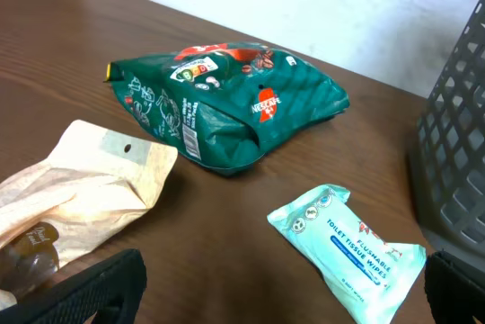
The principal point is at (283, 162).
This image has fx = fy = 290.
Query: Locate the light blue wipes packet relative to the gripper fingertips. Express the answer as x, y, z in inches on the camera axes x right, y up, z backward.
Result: (2.6, -1.8, -4.9)
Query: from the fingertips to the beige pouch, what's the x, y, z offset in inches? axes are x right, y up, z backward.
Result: (-5.5, 0.4, -3.8)
